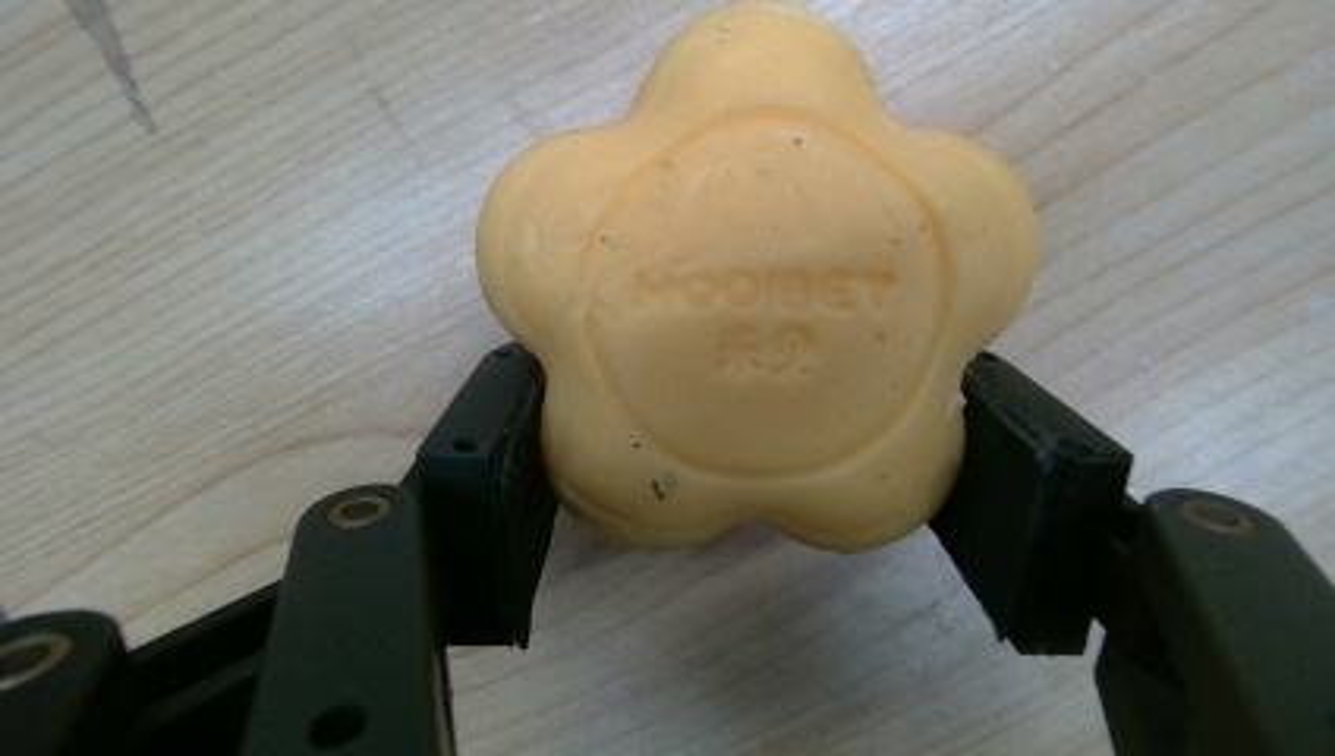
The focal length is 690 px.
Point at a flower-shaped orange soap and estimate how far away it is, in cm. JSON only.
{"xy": [757, 250], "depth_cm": 6.1}
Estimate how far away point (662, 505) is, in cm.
6.9
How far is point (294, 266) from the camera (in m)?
0.110
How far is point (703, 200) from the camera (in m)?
0.061
